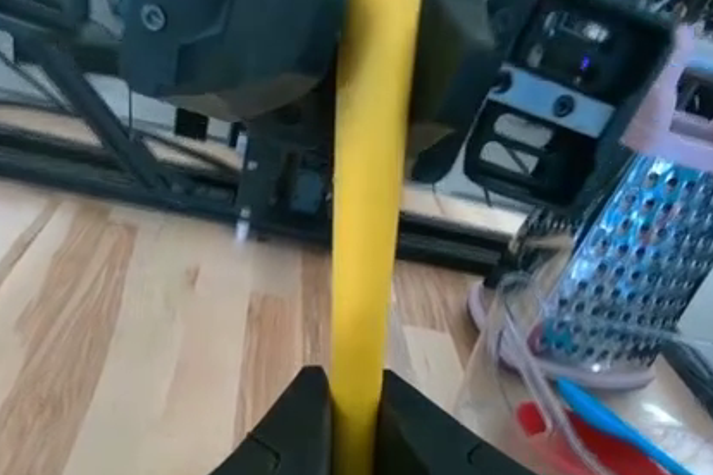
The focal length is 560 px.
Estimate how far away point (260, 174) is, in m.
0.530
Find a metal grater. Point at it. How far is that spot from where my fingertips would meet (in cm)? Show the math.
Where the fingertips would meet: pixel (349, 391), depth: about 10.9 cm
Metal grater: pixel (657, 236), depth: about 38.7 cm
Forward = object depth - fingertip depth = 38.7 - 10.9 = 27.8 cm
Right of the fingertips: about 24.3 cm
Down from the fingertips: about -6.1 cm
Straight-line distance = sqrt(forward^2 + right^2 + down^2) = sqrt(27.8^2 + 24.3^2 + (-6.1)^2) = 37.4 cm
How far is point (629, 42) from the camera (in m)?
0.143
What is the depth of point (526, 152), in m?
0.167
